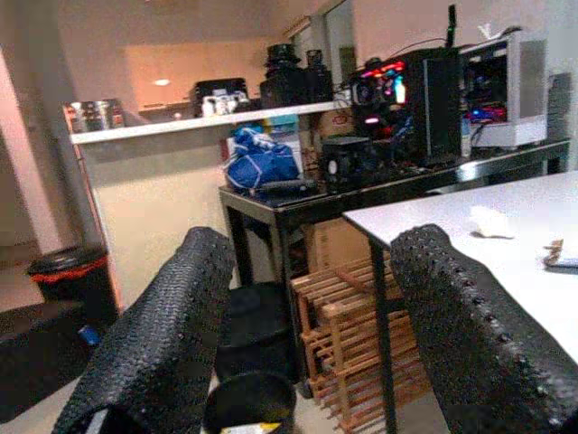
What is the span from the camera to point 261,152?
54.41 inches

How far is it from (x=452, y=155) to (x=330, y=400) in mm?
881

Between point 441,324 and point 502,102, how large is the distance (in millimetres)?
1636

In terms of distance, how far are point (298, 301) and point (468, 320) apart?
105.5cm

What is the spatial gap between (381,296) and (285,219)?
0.35 metres

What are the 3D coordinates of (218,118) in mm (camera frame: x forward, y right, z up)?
(1382, -266, 351)

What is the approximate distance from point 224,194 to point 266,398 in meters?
0.79

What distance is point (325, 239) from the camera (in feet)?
3.68

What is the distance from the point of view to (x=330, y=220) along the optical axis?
43.52 inches

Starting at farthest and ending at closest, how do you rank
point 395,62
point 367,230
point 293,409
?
point 395,62
point 293,409
point 367,230

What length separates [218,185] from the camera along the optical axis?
1.58 metres

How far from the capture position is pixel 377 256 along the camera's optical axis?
2.608ft

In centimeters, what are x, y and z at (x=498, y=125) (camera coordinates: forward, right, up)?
(135.7, 78.3, 32.3)

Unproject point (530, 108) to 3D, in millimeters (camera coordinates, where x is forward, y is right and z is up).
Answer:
(1298, 866, 370)

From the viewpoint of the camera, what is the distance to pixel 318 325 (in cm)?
110.3

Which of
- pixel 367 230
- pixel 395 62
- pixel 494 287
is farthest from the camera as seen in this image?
pixel 395 62

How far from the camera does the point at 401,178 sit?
1.18 meters

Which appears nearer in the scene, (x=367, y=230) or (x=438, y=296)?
(x=438, y=296)

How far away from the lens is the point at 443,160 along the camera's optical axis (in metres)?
1.22

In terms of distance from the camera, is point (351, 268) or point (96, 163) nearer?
point (351, 268)

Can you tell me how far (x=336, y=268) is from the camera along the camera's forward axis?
1.07 m

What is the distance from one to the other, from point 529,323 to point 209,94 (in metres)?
1.77

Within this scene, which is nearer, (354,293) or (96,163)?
(354,293)
